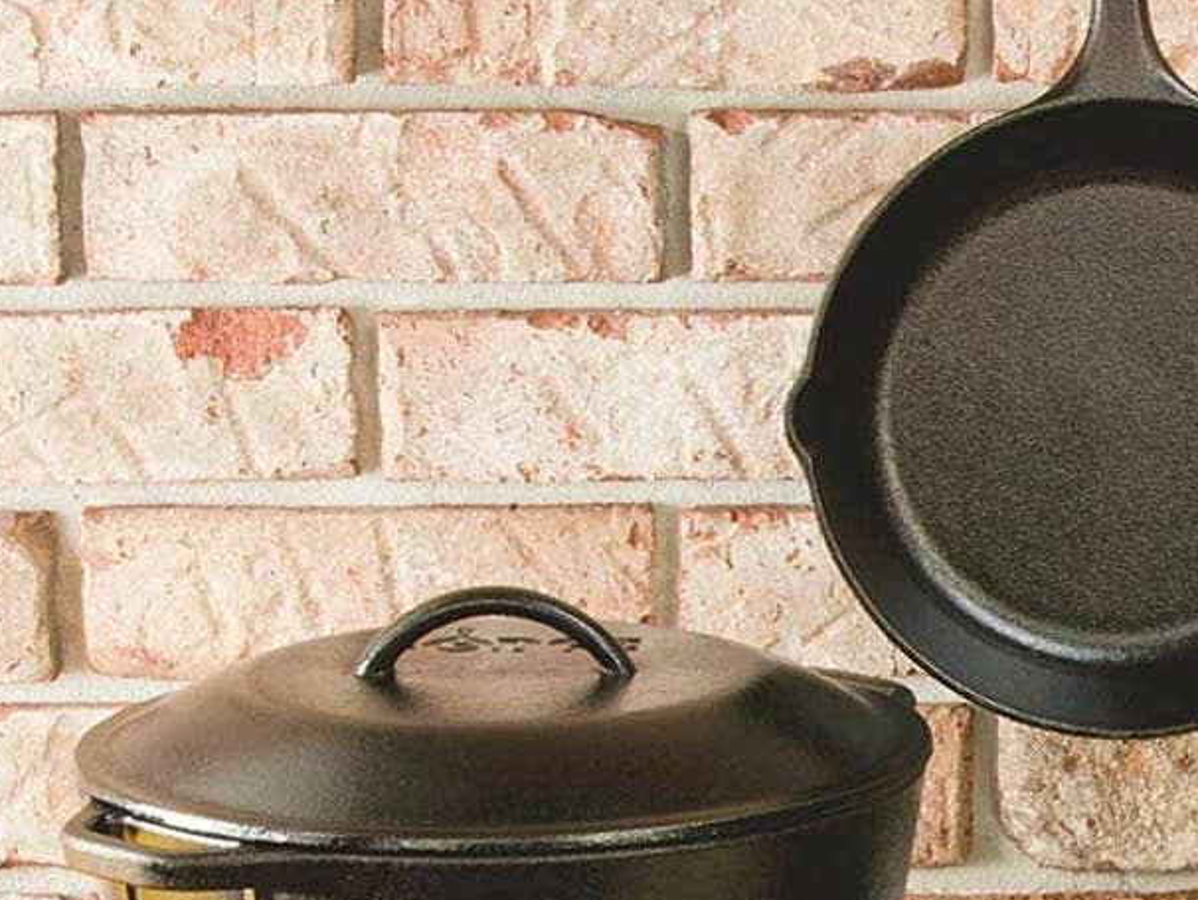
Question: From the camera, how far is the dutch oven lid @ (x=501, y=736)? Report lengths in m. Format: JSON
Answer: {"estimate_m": 1.387}

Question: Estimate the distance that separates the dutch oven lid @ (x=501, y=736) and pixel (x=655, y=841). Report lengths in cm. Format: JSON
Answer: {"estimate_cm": 5.7}

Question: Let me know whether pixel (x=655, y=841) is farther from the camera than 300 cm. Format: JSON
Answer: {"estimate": false}

